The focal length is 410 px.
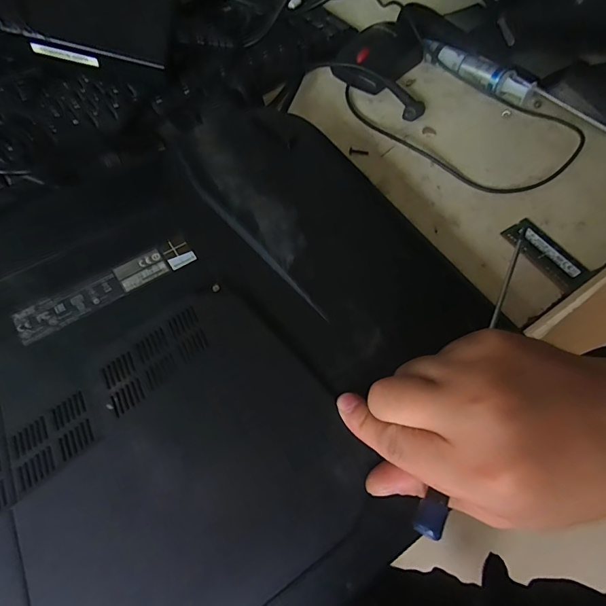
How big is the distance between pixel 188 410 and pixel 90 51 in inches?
12.02

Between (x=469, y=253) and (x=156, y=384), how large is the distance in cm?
24.3

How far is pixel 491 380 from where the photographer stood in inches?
6.29

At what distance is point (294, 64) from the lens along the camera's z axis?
0.398 meters

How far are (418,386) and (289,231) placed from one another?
13.0 cm

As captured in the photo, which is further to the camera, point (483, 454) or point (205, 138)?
point (205, 138)

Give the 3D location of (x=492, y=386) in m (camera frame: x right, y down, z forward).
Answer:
(0.073, 0.032, 0.158)

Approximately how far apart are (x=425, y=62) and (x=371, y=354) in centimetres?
34.9

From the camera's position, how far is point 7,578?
0.585 ft

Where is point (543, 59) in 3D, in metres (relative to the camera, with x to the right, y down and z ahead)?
(0.238, -0.240, 0.403)

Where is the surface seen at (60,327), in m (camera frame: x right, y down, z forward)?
(-0.139, 0.014, 0.235)

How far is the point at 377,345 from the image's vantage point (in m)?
0.232

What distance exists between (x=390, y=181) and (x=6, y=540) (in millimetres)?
338

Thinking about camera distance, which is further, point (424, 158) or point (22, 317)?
point (424, 158)

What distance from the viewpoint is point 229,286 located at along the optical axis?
0.810 feet

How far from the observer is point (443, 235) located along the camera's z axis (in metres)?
0.323

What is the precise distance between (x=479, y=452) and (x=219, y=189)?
0.709 feet

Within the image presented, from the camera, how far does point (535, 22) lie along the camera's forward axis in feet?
1.334

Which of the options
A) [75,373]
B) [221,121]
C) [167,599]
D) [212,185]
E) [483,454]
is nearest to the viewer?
[483,454]

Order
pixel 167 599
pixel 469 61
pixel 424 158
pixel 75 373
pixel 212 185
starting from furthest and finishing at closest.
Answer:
1. pixel 469 61
2. pixel 424 158
3. pixel 212 185
4. pixel 75 373
5. pixel 167 599

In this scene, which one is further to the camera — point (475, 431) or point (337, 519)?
point (337, 519)

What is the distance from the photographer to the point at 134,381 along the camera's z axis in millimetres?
218

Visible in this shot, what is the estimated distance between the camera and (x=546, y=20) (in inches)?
16.06
